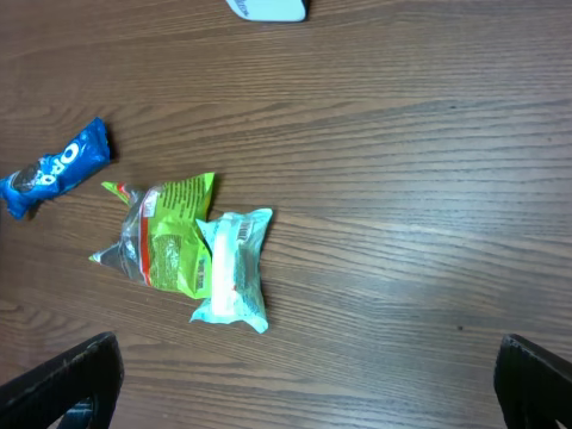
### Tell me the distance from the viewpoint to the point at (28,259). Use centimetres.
The range from the camera to the point at (28,259) is 56.2 cm.

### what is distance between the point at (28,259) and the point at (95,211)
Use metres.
The distance of the point at (28,259) from the point at (95,211) is about 0.142 m.

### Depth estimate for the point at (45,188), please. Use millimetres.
The depth of the point at (45,188) is 522 mm.

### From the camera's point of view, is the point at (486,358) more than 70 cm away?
no

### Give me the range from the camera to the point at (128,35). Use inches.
From the viewpoint of this photo, the point at (128,35) is 20.5 in away.

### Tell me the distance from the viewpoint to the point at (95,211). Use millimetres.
Relative to the camera, the point at (95,211) sits at a depth of 517 mm.

